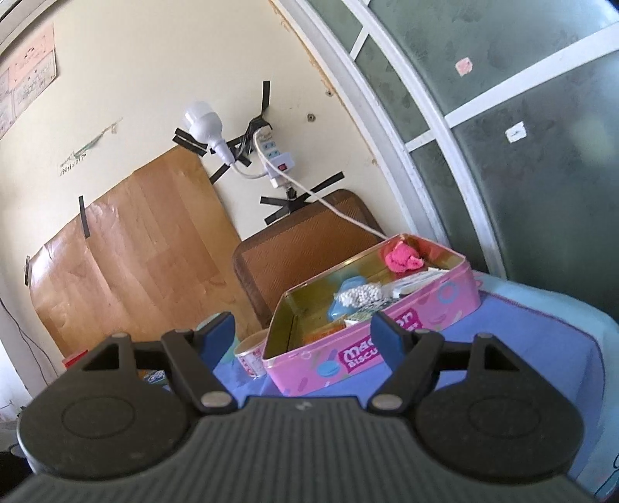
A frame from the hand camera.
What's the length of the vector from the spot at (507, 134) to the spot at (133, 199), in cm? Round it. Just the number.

79

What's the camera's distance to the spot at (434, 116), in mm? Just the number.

399

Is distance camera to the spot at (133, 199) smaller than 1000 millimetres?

yes

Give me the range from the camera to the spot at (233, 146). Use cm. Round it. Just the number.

67

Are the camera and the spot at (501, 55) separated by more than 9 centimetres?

yes

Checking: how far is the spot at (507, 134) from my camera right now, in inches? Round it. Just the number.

11

